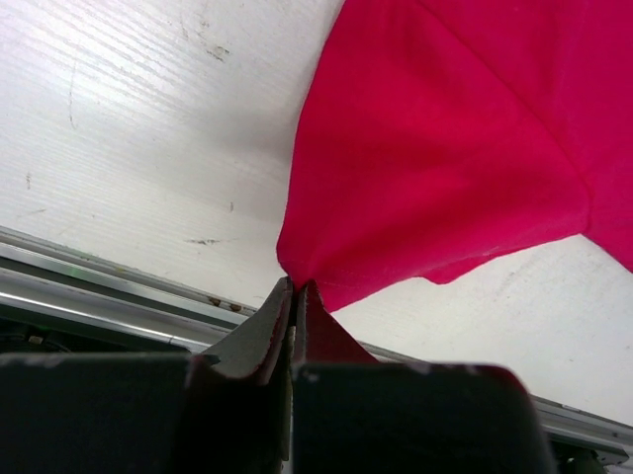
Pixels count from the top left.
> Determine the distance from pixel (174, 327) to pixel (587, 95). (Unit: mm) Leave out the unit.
293
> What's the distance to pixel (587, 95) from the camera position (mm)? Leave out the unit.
206
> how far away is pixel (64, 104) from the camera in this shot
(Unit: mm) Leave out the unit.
177
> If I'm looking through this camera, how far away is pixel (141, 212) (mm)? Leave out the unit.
215
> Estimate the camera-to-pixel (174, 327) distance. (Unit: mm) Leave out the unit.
278
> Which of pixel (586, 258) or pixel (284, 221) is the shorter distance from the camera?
pixel (284, 221)
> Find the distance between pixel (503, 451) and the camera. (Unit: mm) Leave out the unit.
28
